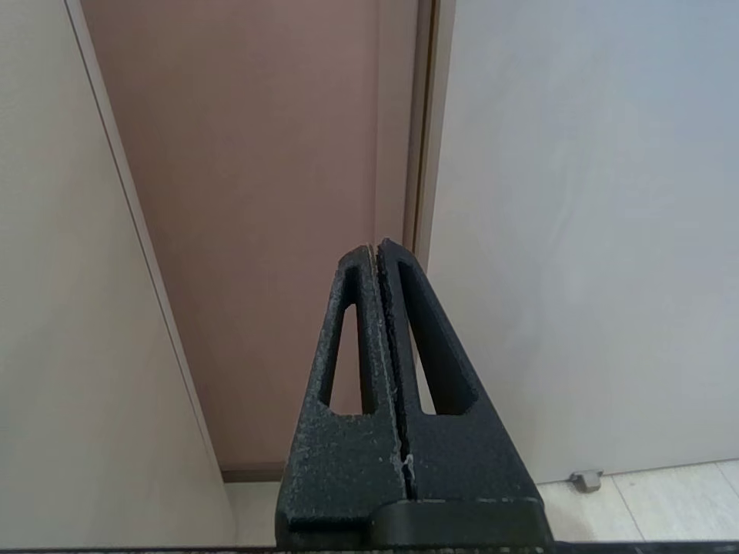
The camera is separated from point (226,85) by 48.7cm.
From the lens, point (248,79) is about 48.6cm away.
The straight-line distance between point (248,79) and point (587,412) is 63.0cm.
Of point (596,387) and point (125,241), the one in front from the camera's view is point (125,241).
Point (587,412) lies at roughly 73.4cm from the camera.
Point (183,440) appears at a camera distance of 55.6cm.
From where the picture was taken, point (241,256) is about 60.2cm away.
